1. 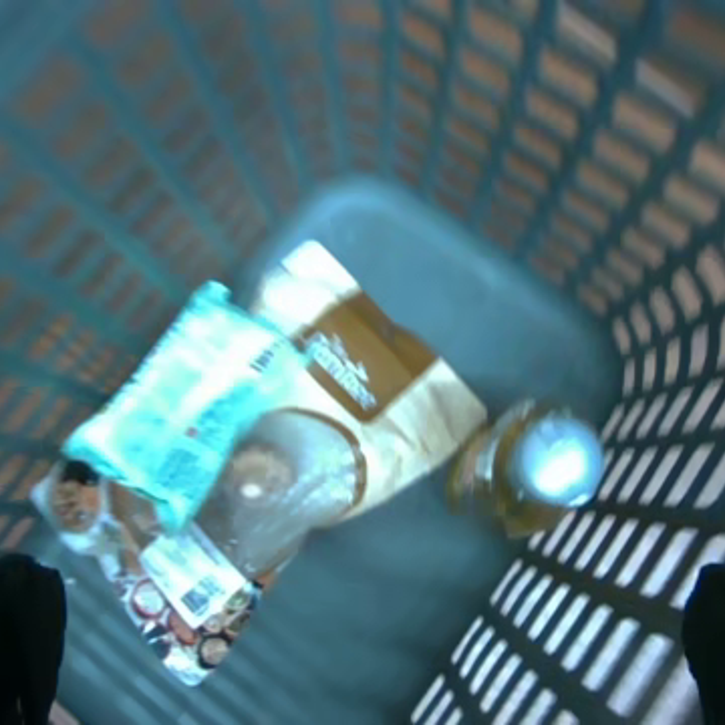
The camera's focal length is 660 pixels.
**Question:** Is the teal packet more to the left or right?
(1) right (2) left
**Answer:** (2) left

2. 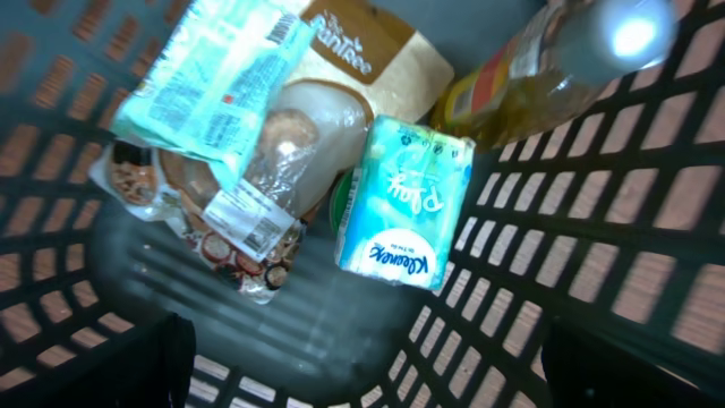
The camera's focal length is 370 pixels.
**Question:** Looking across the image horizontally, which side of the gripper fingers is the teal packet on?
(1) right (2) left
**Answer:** (2) left

